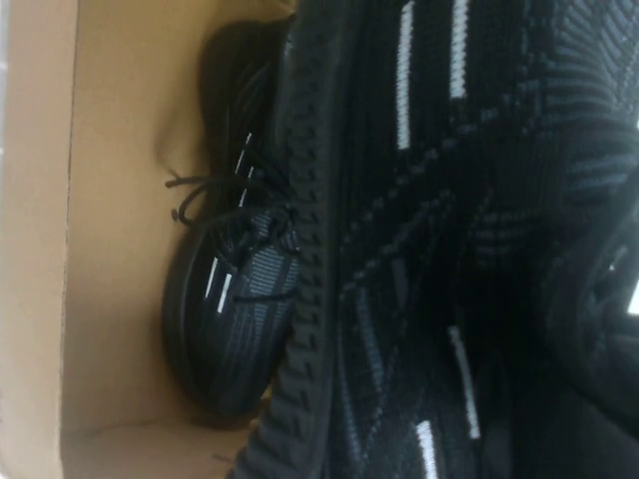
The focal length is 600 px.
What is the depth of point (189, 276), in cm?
38.0
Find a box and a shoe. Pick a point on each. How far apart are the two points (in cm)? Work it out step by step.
Box: at (103, 119), depth ≈ 37.4 cm
Shoe: at (232, 279), depth ≈ 37.1 cm
Offset in the image plane ≈ 12.7 cm
Depth offset = 37.4 - 37.1 = 0.3 cm
Distance = sqrt(offset in the image plane^2 + depth offset^2) = sqrt(12.7^2 + 0.3^2) = 12.7 cm
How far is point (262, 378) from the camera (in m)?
0.40
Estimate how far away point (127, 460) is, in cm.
32.7
